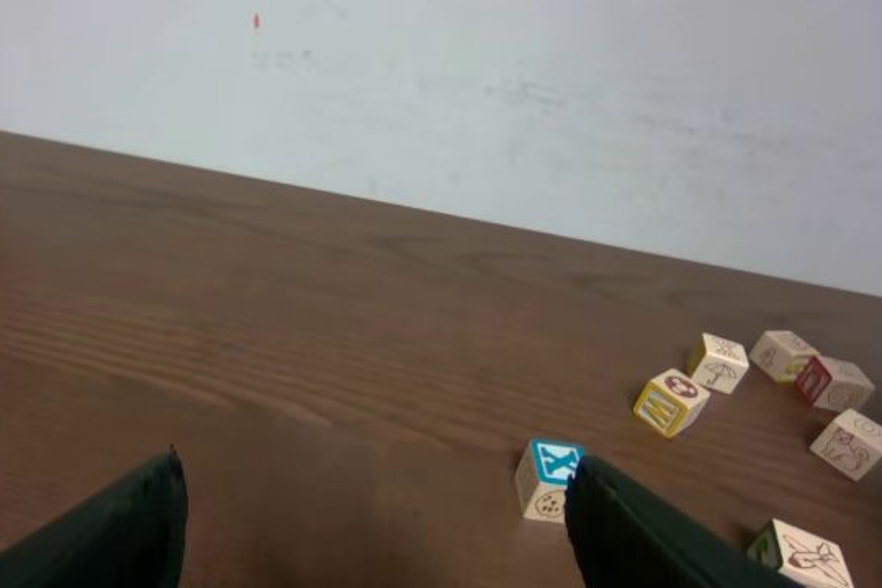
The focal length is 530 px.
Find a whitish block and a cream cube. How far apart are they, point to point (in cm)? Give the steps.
Whitish block: at (719, 364), depth ≈ 39.2 cm
Cream cube: at (784, 352), depth ≈ 41.7 cm
Difference in the image plane ≈ 6.9 cm
Depth difference = 41.7 - 39.2 = 2.5 cm
Total distance = sqrt(difference in the image plane^2 + depth difference^2) = sqrt(6.9^2 + 2.5^2) = 7.3 cm
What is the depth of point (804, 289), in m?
0.579
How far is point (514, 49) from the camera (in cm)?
51.0
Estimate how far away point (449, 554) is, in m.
0.262
